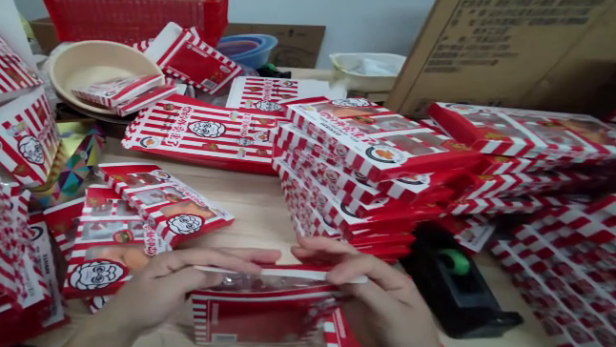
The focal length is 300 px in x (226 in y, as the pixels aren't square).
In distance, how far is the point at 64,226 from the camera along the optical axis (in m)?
0.393

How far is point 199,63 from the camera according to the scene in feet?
2.284

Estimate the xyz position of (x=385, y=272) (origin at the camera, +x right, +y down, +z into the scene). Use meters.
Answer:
(0.050, 0.094, 0.256)

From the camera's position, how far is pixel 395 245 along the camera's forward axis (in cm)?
49.3

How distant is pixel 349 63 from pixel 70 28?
35.57 inches

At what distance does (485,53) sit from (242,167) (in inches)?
16.93

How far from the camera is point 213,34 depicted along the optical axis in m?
0.715

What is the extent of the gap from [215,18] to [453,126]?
25.66 inches

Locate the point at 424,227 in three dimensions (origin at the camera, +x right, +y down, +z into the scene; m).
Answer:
(0.152, 0.099, 0.514)

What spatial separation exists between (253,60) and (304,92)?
0.860 feet

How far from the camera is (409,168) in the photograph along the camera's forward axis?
13.87 inches

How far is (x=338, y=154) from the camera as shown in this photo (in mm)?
377

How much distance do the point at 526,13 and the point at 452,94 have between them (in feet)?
0.477

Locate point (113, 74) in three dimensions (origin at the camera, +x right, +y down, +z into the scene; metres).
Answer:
(-0.481, -0.331, 0.627)

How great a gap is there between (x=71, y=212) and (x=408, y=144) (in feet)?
1.676

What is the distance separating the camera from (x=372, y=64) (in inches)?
44.96

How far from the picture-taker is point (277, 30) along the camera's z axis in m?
1.813

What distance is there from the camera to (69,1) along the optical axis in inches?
22.31
